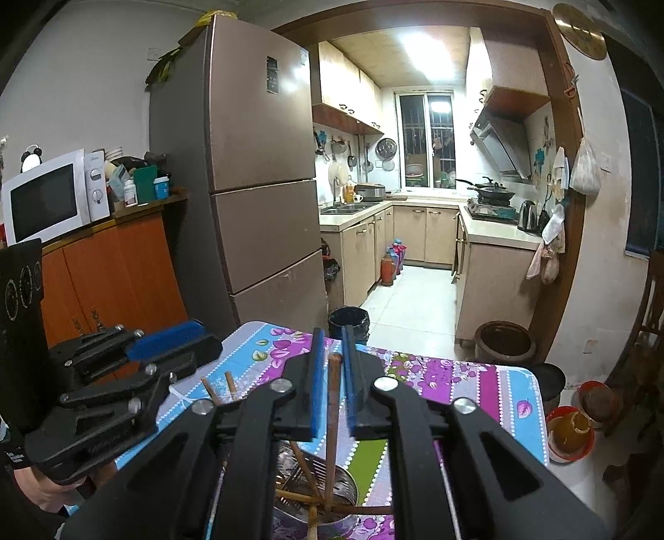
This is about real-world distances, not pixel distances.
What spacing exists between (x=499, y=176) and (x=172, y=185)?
2.957 m

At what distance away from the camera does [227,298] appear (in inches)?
33.57

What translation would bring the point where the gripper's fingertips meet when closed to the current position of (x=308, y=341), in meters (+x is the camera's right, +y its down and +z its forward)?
(-0.064, 0.128, 0.487)

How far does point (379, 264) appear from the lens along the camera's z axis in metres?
2.496

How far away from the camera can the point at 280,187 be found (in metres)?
0.937

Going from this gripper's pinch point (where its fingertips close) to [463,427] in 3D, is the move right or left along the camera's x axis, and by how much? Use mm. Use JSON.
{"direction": "right", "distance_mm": 35}

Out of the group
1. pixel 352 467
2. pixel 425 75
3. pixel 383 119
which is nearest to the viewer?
pixel 352 467

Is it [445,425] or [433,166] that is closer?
[445,425]

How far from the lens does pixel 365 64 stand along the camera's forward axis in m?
1.918

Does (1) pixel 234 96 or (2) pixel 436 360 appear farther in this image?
(1) pixel 234 96

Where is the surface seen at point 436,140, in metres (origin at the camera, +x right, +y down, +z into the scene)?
(1.340, -1.741, 2.782)

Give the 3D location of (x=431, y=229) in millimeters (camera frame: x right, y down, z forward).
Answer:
(1115, -511, 2714)

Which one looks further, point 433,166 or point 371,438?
point 433,166

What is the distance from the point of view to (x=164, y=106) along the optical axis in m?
0.732

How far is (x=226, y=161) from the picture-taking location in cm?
70.0

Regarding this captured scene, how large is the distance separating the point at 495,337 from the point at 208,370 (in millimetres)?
1484

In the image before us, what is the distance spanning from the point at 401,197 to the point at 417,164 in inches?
23.70

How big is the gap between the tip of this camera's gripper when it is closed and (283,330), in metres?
0.568

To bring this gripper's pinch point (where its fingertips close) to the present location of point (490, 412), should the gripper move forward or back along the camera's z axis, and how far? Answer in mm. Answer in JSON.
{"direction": "forward", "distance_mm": 223}

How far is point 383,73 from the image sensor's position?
2.161 meters

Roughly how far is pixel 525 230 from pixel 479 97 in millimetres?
983

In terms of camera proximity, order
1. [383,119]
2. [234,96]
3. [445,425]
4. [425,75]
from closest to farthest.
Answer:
[445,425] → [234,96] → [425,75] → [383,119]

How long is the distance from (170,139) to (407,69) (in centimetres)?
251.6

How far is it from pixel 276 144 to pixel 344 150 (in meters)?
2.095

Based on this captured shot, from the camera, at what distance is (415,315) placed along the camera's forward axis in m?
2.024

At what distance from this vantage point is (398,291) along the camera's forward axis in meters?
2.441

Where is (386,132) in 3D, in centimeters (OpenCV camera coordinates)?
(69.1, -183.3, 287.6)
